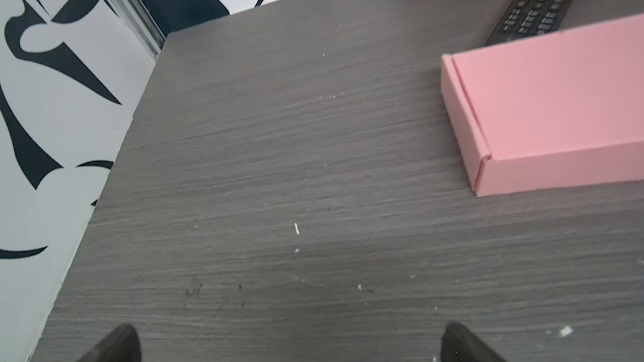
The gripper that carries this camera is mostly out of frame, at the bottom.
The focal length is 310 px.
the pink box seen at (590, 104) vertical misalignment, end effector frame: Up 2.9 cm.
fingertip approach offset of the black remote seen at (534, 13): 25.1 cm.
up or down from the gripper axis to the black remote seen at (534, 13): Up.
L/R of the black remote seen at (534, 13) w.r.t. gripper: Right.
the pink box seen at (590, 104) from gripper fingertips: 24.3 cm.
